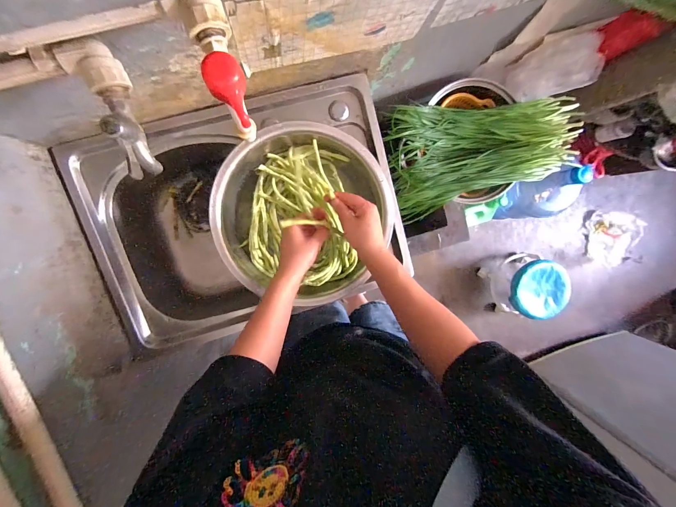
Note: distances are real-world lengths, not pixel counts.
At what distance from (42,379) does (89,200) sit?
31.8cm

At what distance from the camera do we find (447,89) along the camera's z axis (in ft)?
2.277

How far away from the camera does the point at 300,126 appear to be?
51.8 cm

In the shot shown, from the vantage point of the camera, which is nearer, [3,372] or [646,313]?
[3,372]

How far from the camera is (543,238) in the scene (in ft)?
4.792

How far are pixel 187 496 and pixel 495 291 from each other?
142.3 centimetres

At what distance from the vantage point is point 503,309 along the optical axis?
1.392m

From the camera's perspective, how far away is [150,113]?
0.468 meters

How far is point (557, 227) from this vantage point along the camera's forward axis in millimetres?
1467

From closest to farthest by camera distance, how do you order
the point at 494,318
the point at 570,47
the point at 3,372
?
the point at 3,372, the point at 570,47, the point at 494,318

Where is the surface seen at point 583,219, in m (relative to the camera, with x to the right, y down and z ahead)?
(1.255, -0.173, 1.453)

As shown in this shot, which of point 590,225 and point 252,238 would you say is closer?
point 252,238

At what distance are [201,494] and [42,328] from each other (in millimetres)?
330

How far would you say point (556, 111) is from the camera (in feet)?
2.375

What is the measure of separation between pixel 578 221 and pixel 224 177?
172.4cm

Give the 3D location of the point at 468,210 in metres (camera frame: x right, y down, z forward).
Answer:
(0.520, -0.171, 1.133)

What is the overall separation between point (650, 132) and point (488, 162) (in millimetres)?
715

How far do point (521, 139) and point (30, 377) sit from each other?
1.026 meters

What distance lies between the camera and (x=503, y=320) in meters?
1.455

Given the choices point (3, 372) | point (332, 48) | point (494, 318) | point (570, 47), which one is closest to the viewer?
point (3, 372)

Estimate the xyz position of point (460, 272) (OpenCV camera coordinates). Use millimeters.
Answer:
(592, 90, 1373)

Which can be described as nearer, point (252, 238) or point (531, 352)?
point (252, 238)

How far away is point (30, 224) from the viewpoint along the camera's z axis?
43.1 cm
